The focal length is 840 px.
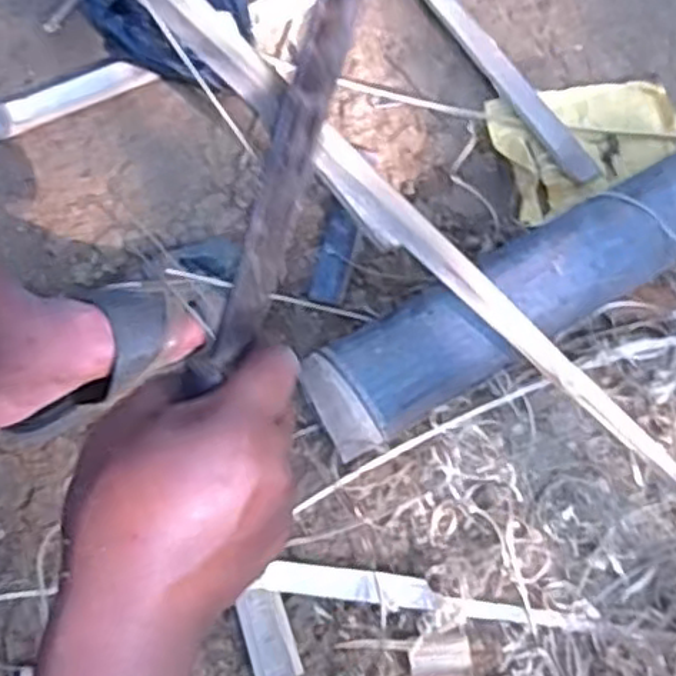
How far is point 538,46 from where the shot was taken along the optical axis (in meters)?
0.882

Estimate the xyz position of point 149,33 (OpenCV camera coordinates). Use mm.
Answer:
(-186, -303, 857)

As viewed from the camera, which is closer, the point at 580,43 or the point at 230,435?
the point at 230,435

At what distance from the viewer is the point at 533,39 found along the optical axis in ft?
2.910

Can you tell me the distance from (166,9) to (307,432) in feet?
1.573

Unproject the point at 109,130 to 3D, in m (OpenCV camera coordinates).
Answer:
(-0.236, -0.215, 0.896)

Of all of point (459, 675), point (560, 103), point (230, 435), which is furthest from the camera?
point (560, 103)

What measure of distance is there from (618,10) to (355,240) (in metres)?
0.405

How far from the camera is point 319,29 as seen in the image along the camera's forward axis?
32.6 cm

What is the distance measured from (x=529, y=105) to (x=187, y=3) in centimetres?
60.2

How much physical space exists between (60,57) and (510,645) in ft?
2.486

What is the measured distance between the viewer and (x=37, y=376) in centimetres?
70.6

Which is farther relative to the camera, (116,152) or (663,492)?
(116,152)

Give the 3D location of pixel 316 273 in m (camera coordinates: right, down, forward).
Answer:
(-0.019, -0.061, 0.804)

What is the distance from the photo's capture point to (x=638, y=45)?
0.877 meters

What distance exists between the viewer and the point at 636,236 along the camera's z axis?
701mm

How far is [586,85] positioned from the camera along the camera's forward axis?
0.862 m

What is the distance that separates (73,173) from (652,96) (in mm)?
598

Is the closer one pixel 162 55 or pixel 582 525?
pixel 582 525

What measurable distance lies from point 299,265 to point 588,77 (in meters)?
0.368

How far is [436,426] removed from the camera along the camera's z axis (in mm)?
724

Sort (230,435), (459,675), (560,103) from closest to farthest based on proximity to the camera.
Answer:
1. (230,435)
2. (459,675)
3. (560,103)

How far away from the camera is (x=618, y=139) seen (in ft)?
2.747
